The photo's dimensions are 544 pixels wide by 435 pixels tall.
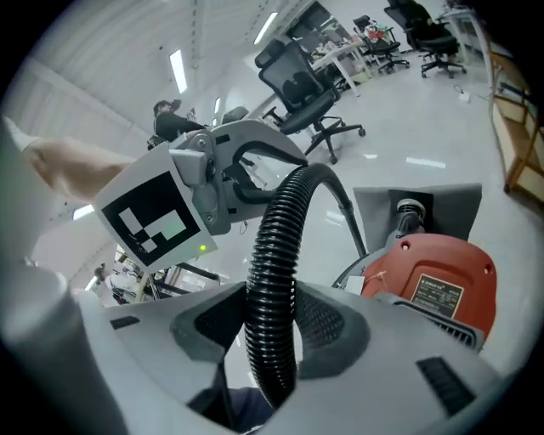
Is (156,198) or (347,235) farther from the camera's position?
(347,235)

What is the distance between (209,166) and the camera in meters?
0.099

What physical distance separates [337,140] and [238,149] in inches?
54.56

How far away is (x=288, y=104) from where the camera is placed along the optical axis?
101.8cm

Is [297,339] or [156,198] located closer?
[156,198]

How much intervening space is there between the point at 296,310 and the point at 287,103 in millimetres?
1562

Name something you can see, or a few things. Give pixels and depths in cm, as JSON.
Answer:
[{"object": "black ribbed plastic vacuum hose", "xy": [272, 272], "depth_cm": 7.6}]

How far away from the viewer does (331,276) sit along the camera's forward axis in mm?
567

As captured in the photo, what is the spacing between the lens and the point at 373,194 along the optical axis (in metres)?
0.241

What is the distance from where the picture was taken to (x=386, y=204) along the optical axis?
0.218 metres

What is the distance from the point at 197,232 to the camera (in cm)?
9.9

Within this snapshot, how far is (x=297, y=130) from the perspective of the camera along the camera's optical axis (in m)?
0.877

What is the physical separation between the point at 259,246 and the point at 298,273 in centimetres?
70.5

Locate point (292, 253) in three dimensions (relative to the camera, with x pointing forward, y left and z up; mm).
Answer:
(81, -14, -20)

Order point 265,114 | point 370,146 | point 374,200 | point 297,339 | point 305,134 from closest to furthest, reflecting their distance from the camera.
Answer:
point 374,200, point 297,339, point 370,146, point 265,114, point 305,134

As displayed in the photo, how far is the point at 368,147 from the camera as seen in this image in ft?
2.460

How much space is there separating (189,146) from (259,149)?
6.8 centimetres

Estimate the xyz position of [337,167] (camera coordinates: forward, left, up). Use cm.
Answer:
(90.3, -51.7, 42.5)
